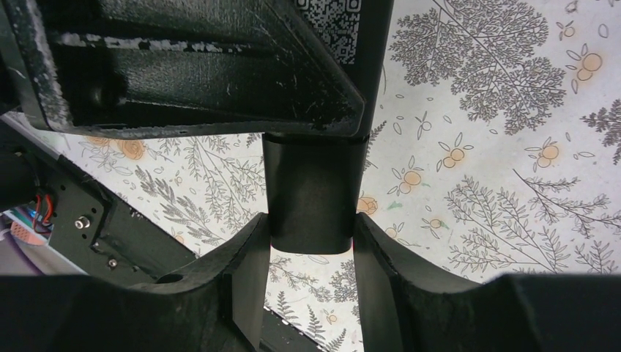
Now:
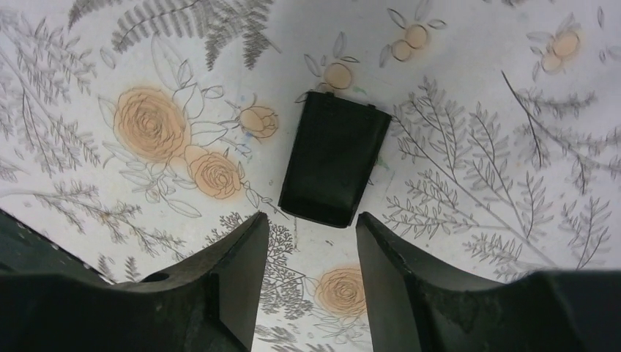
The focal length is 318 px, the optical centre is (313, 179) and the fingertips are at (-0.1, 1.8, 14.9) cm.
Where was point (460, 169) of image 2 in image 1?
[496, 226]
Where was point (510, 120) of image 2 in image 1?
[525, 195]
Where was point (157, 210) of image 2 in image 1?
[301, 260]
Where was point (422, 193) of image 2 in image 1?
[473, 242]
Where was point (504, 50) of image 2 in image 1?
[512, 158]
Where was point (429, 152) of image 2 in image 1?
[474, 217]
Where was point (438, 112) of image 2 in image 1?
[476, 194]
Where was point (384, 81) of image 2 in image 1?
[440, 179]
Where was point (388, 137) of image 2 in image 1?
[446, 210]
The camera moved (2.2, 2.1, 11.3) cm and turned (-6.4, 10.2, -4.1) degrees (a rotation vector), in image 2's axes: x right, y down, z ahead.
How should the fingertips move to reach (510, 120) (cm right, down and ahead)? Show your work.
Match in image 1: (525, 195)
Lens distortion: small
With the camera's turn undone = (525, 195) rotated by (6.4, -10.2, 4.1) degrees = (451, 171)
Disparity in x = 451 - 510 = -59 px
Pixels from centre = 451 - 313 = 138 px
Depth = (focal length * move right - pixels from centre * move ahead) / disparity = (318 * 2.2 - 138 * 11.3) / (-59) = (699.6 - 1559.4) / (-59) = -859.8 / (-59) = 14.6 cm
Right of the camera: about 9.2 cm
Down from the camera: about -2.7 cm
Offset = (right, down, depth) - fingertips = (9.2, -2.7, 14.6) - (-0.1, 1.8, 14.9) = (9.3, -4.5, -0.3) cm
Between the fingers? no
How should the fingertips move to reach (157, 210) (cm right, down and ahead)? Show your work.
Match in image 1: (301, 260)
Lens distortion: small
With the camera's turn undone = (301, 260) rotated by (6.4, -10.2, 4.1) degrees = (240, 221)
Disparity in x = 240 - 157 = 83 px
Pixels from centre = 240 - 313 = -73 px
Depth = (focal length * move right - pixels from centre * move ahead) / disparity = (318 * 2.2 - (-73) * 11.3) / 83 = (699.6 - (-824.9)) / 83 = 1524.5 / 83 = 18.4 cm
Right of the camera = (x - centre x) * depth / focal length = (157 - 313) * 18.4 / 318 = -9.0 cm
Down from the camera = (y - centre y) * depth / focal length = (210 - 179) * 18.4 / 318 = 1.8 cm
Offset = (right, down, depth) - fingertips = (-9.0, 1.8, 18.4) - (-0.1, 1.8, 14.9) = (-8.9, 0.0, 3.5) cm
Between the fingers? no
